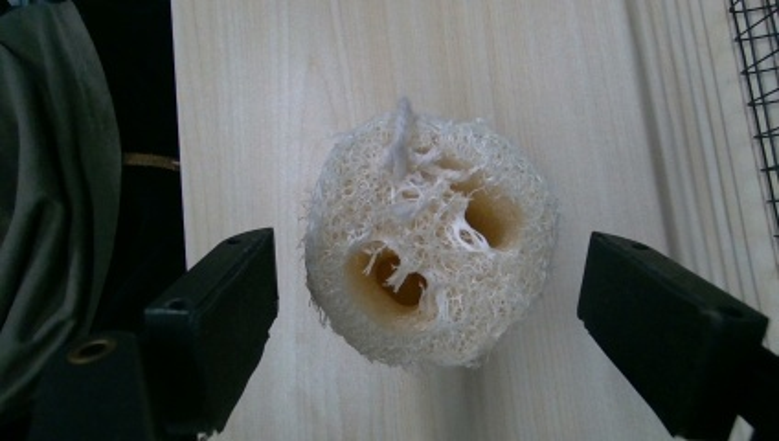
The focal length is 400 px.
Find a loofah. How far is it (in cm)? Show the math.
Location: (434, 208)
Edges: (391, 365), (463, 124)
Size in the image = √((463 − 391)² + (365 − 124)²) = 252 px
Physical size ≈ 6.0 cm
Depth = focal length × physical size ÷ size in the image = 400 × 6.0 ÷ 252 = 9.5 cm
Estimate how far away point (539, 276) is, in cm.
9.5
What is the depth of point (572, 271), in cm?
16.2
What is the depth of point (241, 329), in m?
0.078
